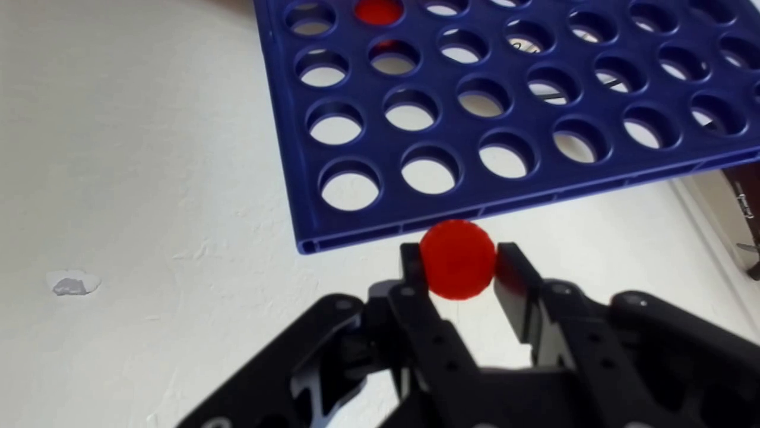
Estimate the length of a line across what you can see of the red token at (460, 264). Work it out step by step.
Physical size ≈ 2.9 cm
Edge pixels: (450, 220), (469, 298)
Apparent size = √((469 − 450)² + (298 − 220)²) = 80 px
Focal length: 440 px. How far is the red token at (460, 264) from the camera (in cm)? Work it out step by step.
Depth = focal length × physical size ÷ apparent size = 440 × 2.9 ÷ 80 = 15.9 cm
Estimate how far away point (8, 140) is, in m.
0.223
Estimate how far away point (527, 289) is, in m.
0.134
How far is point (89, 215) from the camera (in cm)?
23.3
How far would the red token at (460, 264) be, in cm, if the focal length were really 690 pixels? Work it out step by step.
Depth = focal length × physical size ÷ apparent size = 690 × 2.9 ÷ 80 = 25.0 cm
